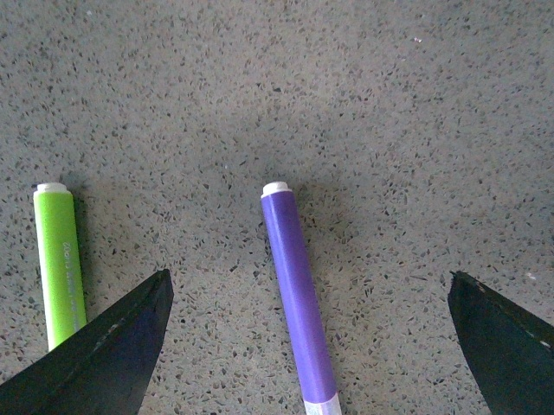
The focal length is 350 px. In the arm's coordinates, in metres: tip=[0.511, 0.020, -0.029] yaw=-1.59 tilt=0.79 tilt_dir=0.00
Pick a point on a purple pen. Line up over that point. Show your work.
Purple pen: at (318, 386)
Going straight down, the gripper lands at: (296, 292)
Error right in the picture: about 0.010 m
Error up in the picture: about -0.039 m
Picture right, in the arm's axes = (cos(yaw), sin(yaw)) = (cos(-1.59), sin(-1.59)) = (-0.019, -1.000)
Picture up, in the arm's axes = (-sin(yaw), cos(yaw)) = (1.000, -0.019)
Move = error right * picture right + error up * picture up = 0.010 * (-0.019, -1.000) + (-0.039) * (1.000, -0.019) = (-0.039, -0.009) m
Goal = tip + move = (0.511, 0.020) + (-0.039, -0.009) = (0.472, 0.011) m
Length of the move = sqrt((-0.039)^2 + (-0.009)^2) = 0.040 m
Already lined up (within 0.02 m)? 0.040 >= 0.02, so no
